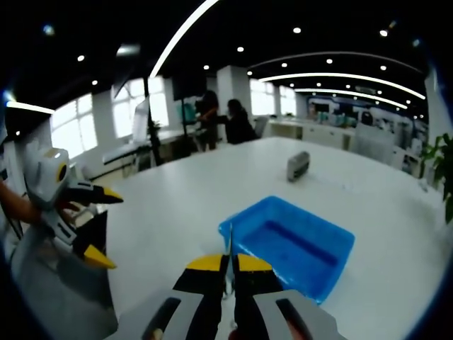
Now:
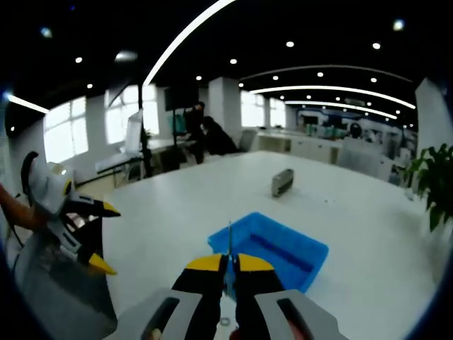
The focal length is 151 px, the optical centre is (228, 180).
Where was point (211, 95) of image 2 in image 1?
[220, 84]
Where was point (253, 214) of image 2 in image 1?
[269, 198]
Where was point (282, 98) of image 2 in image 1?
[291, 85]
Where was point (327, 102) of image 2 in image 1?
[337, 90]
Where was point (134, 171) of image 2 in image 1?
[144, 163]
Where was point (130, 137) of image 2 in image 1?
[138, 128]
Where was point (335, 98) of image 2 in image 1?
[346, 86]
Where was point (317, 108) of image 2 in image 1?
[328, 96]
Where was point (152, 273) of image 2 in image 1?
[157, 265]
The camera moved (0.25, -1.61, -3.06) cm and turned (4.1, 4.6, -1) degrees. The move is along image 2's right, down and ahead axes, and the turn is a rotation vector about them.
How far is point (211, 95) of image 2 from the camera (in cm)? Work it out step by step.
Same point in image 1: (220, 84)
Lens distortion: too large to triangulate
Depth by eye ≈ 366.6 cm
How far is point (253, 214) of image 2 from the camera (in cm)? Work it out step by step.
Same point in image 1: (269, 198)
Lens distortion: small
Without the rotation = (269, 198) rotated by (-4.1, -4.6, 1) degrees = (256, 209)
Disparity in y = 209 - 214 = -5 px, too small to triangulate
Depth by eye ≈ 29.0 cm
